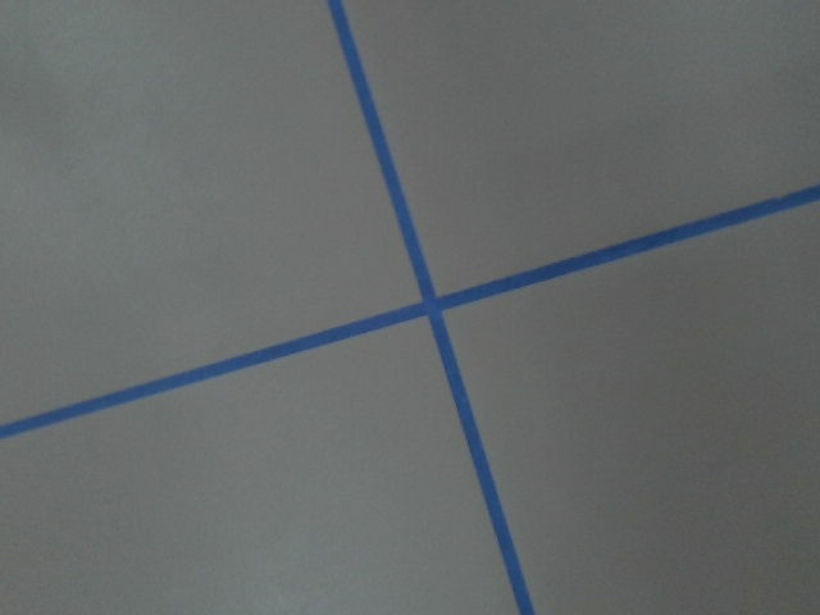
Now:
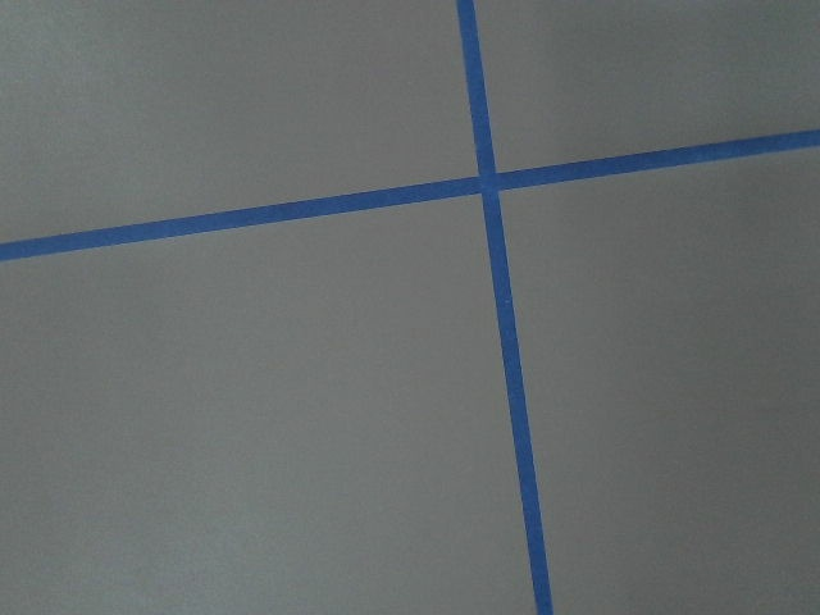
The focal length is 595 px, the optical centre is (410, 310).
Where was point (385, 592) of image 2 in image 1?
[403, 597]
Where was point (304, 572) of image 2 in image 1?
[332, 583]
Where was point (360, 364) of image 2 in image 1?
[362, 399]
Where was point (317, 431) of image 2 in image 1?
[330, 460]
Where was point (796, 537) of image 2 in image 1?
[775, 524]
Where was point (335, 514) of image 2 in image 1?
[353, 531]
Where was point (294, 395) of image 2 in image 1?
[308, 430]
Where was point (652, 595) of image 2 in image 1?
[645, 586]
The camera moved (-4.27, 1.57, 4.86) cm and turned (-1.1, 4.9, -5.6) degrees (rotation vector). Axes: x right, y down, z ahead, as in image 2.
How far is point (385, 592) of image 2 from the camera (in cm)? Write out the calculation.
Same point in image 1: (403, 597)
Lens distortion: small
With the camera's turn undone = (403, 597) rotated by (1.1, -4.9, 5.6) degrees = (325, 580)
Disparity in x = 325 − 385 = -60 px
Pixels from centre = 325 − 410 = -85 px
Depth = (focal length × move right − pixels from centre × move ahead) / disparity = (595 × (-4.27) − (-85) × 4.86) / (-60) = (-2540.65 − (-413.1)) / (-60) = -2127.55 / (-60) = 35.5 cm
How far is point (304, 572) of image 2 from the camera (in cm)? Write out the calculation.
Same point in image 1: (332, 583)
Lens distortion: small
With the camera's turn undone = (332, 583) rotated by (1.1, -4.9, 5.6) degrees = (254, 562)
Disparity in x = 254 − 304 = -50 px
Pixels from centre = 254 − 410 = -156 px
Depth = (focal length × move right − pixels from centre × move ahead) / disparity = (595 × (-4.27) − (-156) × 4.86) / (-50) = (-2540.65 − (-758.16)) / (-50) = -1782.49 / (-50) = 35.6 cm
